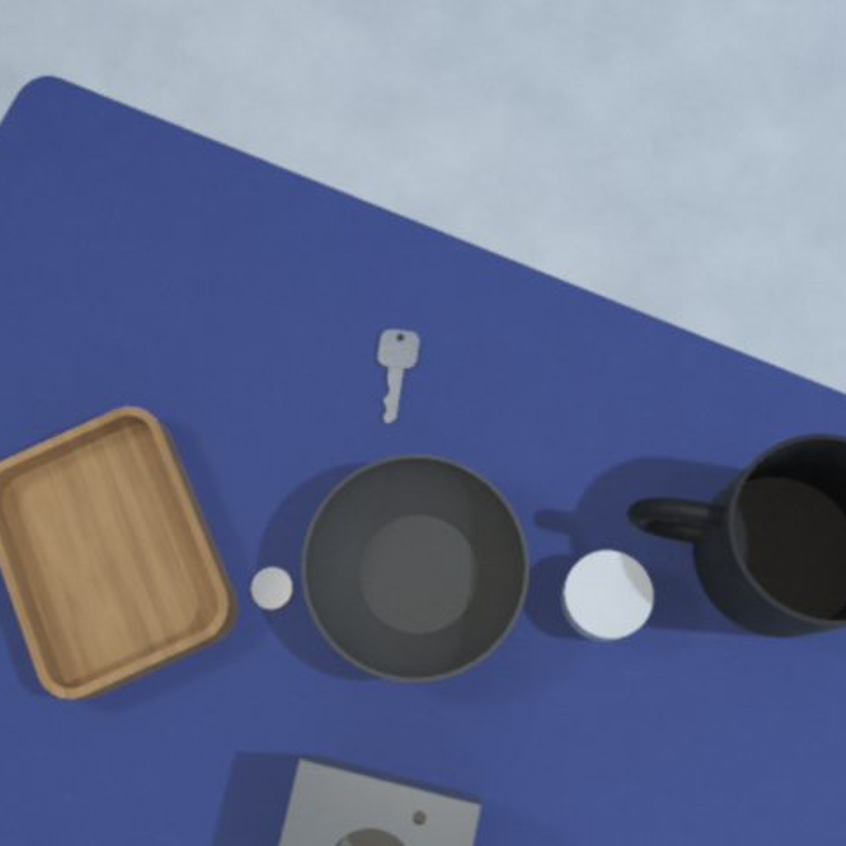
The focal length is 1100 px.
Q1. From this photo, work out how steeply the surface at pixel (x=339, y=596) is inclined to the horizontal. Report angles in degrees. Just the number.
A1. 49

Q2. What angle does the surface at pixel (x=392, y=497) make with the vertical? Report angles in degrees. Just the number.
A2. 42

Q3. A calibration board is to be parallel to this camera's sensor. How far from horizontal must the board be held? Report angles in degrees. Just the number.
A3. 15

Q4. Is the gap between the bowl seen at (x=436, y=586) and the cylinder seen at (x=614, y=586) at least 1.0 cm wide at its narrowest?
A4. yes

